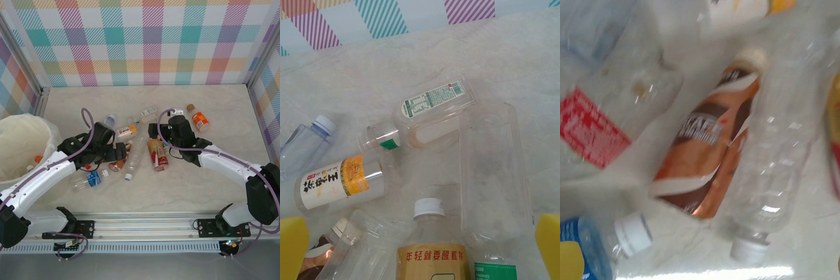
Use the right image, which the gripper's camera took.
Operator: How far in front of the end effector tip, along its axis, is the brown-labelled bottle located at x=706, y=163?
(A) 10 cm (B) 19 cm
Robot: (A)
